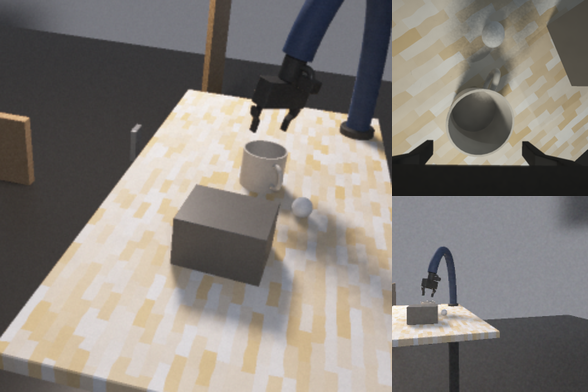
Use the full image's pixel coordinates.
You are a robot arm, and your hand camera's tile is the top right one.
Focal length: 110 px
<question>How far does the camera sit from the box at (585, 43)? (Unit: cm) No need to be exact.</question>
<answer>20 centimeters</answer>
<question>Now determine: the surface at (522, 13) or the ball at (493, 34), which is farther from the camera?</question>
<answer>The surface at (522, 13)</answer>
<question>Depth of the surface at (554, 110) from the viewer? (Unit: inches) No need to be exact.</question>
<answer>11 inches</answer>
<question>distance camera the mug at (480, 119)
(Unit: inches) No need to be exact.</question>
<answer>9 inches</answer>
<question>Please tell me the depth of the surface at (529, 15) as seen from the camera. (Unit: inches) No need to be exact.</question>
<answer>9 inches</answer>
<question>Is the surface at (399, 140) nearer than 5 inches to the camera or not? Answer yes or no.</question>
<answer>No</answer>
